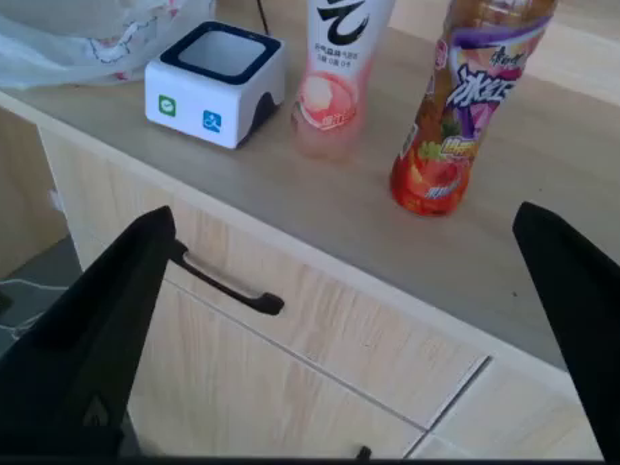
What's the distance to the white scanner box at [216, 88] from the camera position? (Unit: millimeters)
358 mm
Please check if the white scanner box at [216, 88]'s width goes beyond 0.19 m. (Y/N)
N
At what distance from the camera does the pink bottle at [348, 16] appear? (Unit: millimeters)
307 mm
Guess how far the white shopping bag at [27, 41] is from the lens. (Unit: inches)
16.7 in
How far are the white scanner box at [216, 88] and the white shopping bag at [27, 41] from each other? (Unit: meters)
0.219 m
